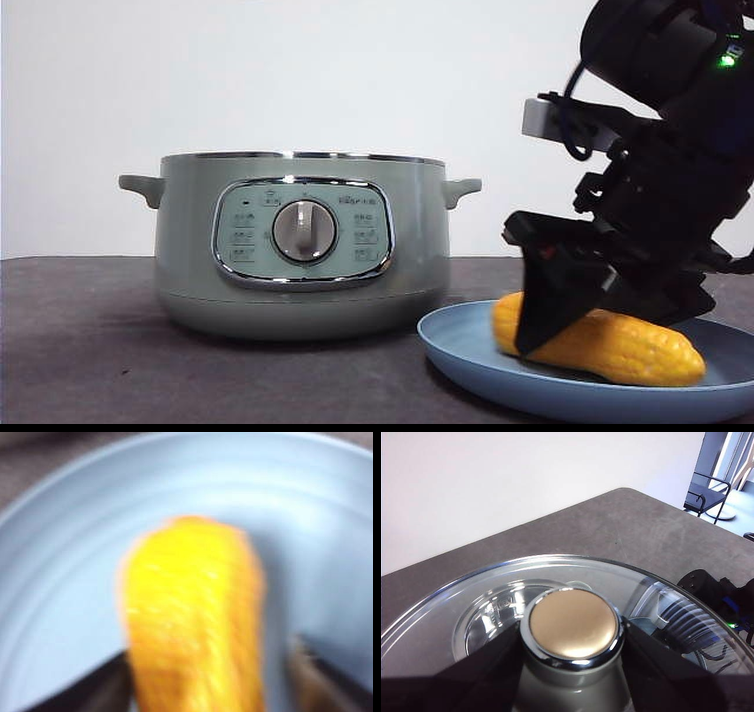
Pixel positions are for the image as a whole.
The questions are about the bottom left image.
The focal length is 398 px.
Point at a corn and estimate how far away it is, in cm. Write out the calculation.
Location: (192, 651)
Opposite edges: (128, 662), (260, 651)
Apparent size = √((260 − 128)² + (662 − 651)²) = 132 px
Real size ≈ 3.7 cm
Depth = focal length × real size ÷ apparent size = 398 × 3.7 ÷ 132 = 11.2 cm
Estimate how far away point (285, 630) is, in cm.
13.9
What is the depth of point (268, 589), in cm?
14.2
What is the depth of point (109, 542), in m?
0.14
